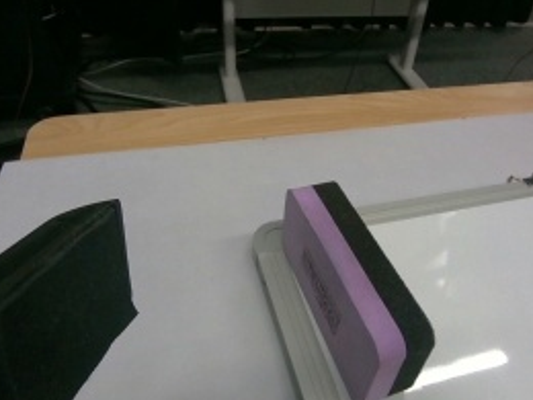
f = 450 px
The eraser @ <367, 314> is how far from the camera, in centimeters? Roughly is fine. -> 18 centimeters
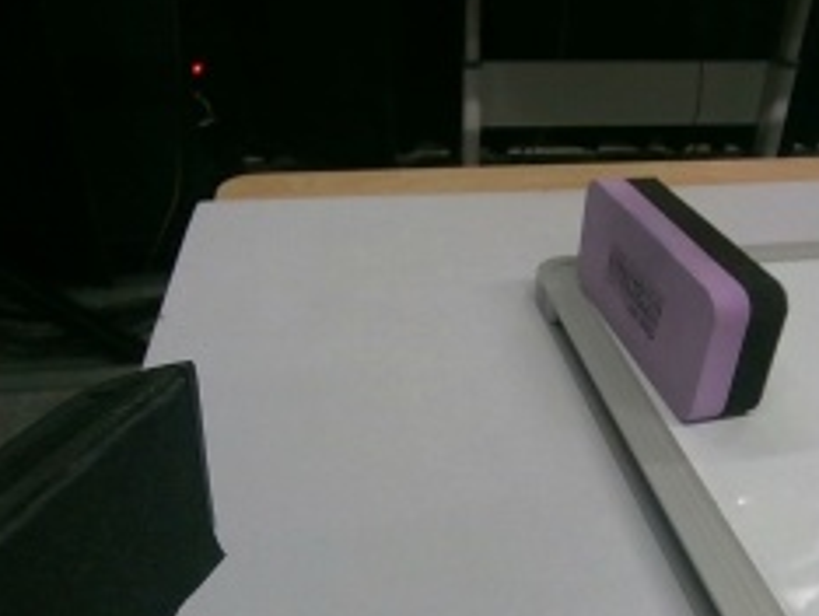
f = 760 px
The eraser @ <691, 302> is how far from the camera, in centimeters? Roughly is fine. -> 25 centimeters
